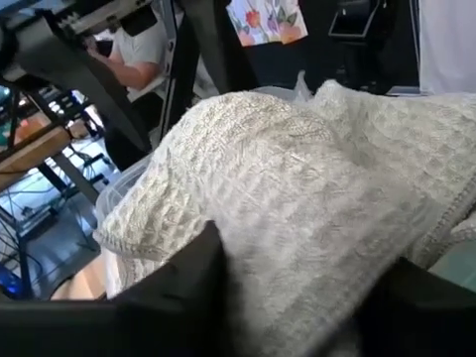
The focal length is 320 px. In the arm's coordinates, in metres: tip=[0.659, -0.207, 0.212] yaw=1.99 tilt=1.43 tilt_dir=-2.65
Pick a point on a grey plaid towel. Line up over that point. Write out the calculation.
Grey plaid towel: at (300, 188)
Going straight down, the gripper lands at: (273, 237)
Offset right in the picture ≈ 0.017 m
Offset up in the picture ≈ -0.018 m, after correcting for the viewing angle (in raw pixels, the point is above the landing spot)
Picture right, in the arm's axes = (cos(yaw), sin(yaw)) = (cos(1.99), sin(1.99)) = (-0.407, 0.913)
Picture up, in the arm's axes = (-sin(yaw), cos(yaw)) = (-0.913, -0.407)
Move = offset right × picture right + offset up × picture up = 0.017 × (-0.407, 0.913) + (-0.018) × (-0.913, -0.407) = (0.010, 0.023) m
New position = tip + move = (0.659, -0.207) + (0.010, 0.023) = (0.669, -0.184) m
Length of the move = √(0.010² + 0.023²) = 0.025 m
Lined up to begin with (within 0.02 m)? 0.025 ≥ 0.02, so no
